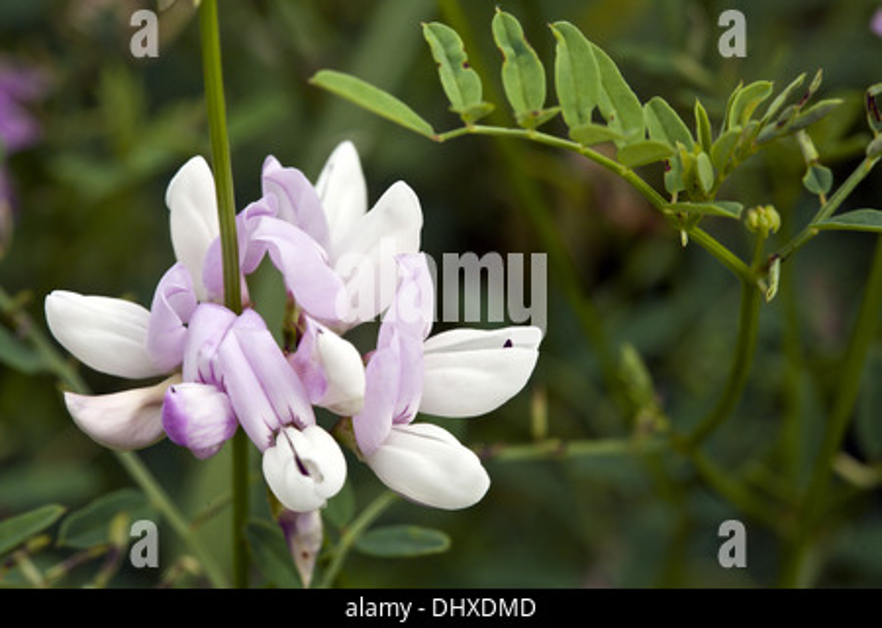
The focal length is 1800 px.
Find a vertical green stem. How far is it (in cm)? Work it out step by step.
Pixel: (735, 367)
Opposite edges: (694, 446), (759, 291)
Span in pixels = √((759 - 694)² + (446 - 291)²) = 168 px
Actual span ≈ 1.3 cm
Distance = focal length · actual span / span in pixels = 1800 · 1.3 / 168 = 13.9 cm
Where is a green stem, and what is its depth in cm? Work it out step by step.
Pixel: (620, 171)
Opposite edges: (459, 128), (753, 273)
Span in pixels = √((753 - 459)² + (273 - 128)²) = 328 px
Actual span ≈ 2.3 cm
Distance = focal length · actual span / span in pixels = 1800 · 2.3 / 328 = 12.6 cm
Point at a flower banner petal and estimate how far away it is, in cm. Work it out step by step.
Pixel: (379, 252)
Opposite edges: (347, 322), (406, 185)
Span in pixels = √((406 - 347)² + (322 - 185)²) = 149 px
Actual span ≈ 1.1 cm
Distance = focal length · actual span / span in pixels = 1800 · 1.1 / 149 = 13.3 cm
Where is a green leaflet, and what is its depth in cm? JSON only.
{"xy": [373, 101], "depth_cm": 12.3}
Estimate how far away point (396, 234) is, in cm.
12.7
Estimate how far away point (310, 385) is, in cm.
12.2
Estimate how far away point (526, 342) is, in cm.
12.7
